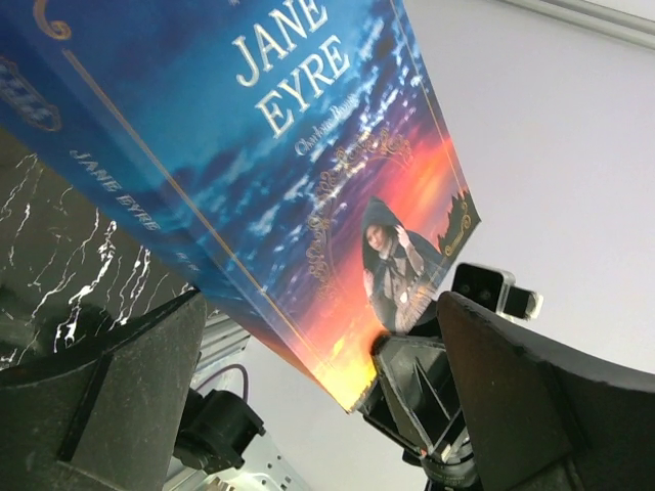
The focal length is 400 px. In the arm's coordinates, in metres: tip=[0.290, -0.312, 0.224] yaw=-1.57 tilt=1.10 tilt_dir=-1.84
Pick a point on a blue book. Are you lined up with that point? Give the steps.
Blue book: pixel (264, 140)
Where the gripper would land, going straight down: (311, 294)
Error right in the picture ≈ 0.020 m (as if seen from straight overhead; perspective puts the point's pixel left of the landing spot)
Error up in the picture ≈ 0.050 m
Picture right, in the arm's axes = (cos(yaw), sin(yaw)) = (cos(-1.57), sin(-1.57)) = (0.001, -1.000)
Picture up, in the arm's axes = (-sin(yaw), cos(yaw)) = (1.000, 0.001)
Move = error right × picture right + error up × picture up = 0.020 × (0.001, -1.000) + 0.050 × (1.000, 0.001) = (0.050, -0.020) m
New position = tip + move = (0.290, -0.312) + (0.050, -0.020) = (0.340, -0.332) m
Length of the move = √(0.050² + (-0.020)²) = 0.054 m
Lined up (within 0.02 m)? 0.054 ≥ 0.02, so no
